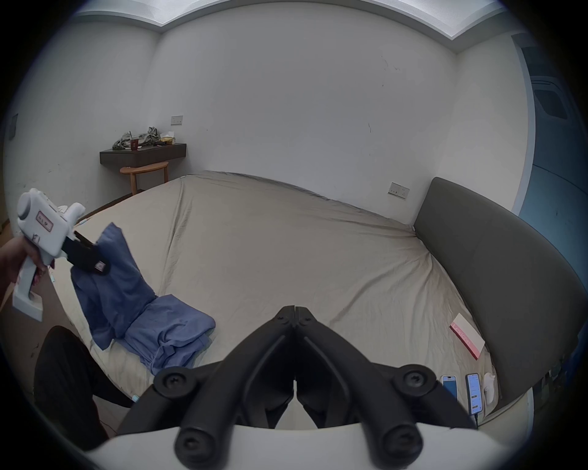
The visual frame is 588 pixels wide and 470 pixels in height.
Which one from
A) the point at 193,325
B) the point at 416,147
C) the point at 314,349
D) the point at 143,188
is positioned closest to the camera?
the point at 314,349

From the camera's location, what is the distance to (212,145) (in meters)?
1.372

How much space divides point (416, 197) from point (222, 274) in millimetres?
1551

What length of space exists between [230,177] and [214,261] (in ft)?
3.483

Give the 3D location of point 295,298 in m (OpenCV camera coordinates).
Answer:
(0.004, 0.181, 0.478)

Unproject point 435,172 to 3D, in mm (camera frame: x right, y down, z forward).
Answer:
(1211, -539, 1103)

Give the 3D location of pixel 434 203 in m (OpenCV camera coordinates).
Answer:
(1.083, -0.246, 1.050)

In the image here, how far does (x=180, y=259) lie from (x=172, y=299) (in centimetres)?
16.5

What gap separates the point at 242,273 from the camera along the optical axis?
0.515m

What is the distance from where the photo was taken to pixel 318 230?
86.6cm

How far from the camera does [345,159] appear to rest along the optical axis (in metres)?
1.246

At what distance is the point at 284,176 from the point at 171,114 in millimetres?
1468

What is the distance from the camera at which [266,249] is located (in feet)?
2.116

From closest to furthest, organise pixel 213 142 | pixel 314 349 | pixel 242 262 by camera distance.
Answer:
pixel 314 349
pixel 242 262
pixel 213 142

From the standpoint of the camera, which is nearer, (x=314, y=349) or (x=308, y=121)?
(x=314, y=349)

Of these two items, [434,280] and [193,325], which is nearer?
[193,325]

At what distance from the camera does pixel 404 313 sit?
1.588ft

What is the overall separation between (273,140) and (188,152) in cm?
92.1

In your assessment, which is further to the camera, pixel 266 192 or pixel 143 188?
pixel 143 188

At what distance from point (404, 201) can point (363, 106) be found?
851 mm

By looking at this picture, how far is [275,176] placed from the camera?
1.422 meters

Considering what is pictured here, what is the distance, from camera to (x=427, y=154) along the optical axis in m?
1.058

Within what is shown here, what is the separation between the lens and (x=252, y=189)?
119.9cm
